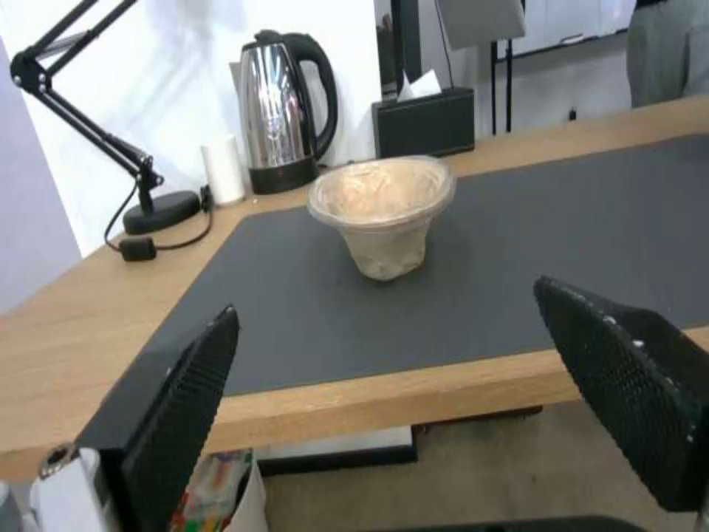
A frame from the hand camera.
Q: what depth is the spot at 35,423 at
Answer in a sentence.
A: The camera sees the spot at 35,423 at a depth of 25.9 centimeters.
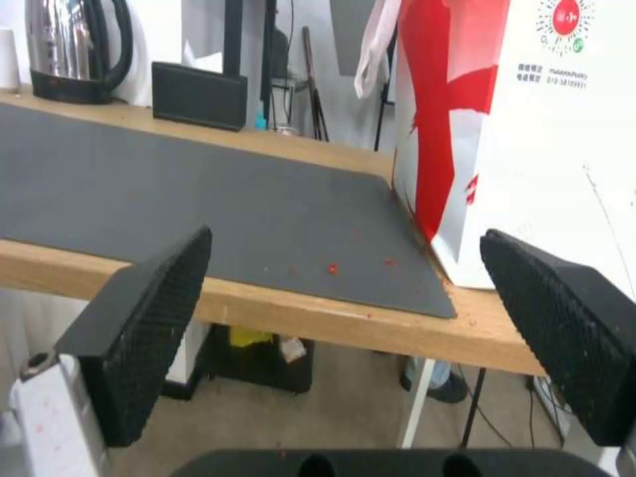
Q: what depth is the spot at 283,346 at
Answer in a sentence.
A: The camera sees the spot at 283,346 at a depth of 143.6 centimeters.
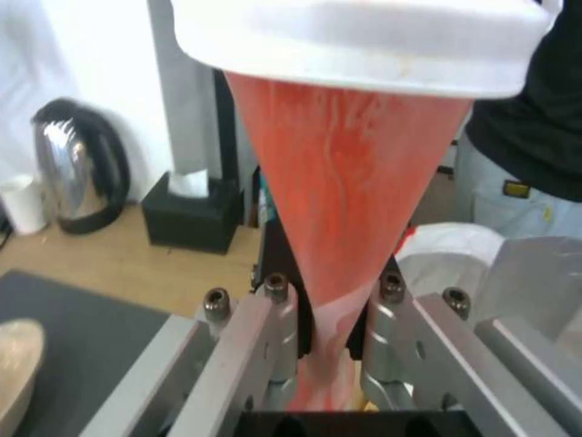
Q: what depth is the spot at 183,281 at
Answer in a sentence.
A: The camera sees the spot at 183,281 at a depth of 66.3 centimeters.
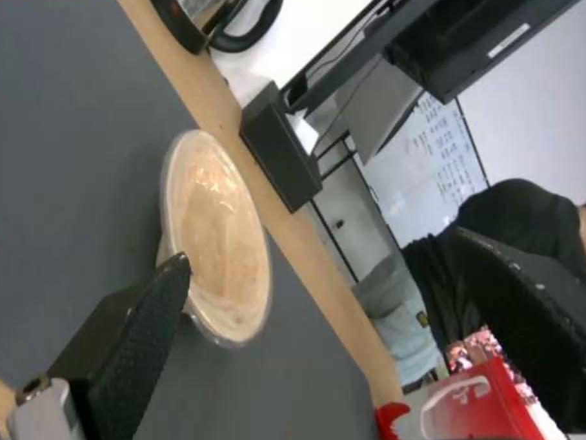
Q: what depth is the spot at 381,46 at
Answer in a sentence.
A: The camera sees the spot at 381,46 at a depth of 82.9 centimeters.
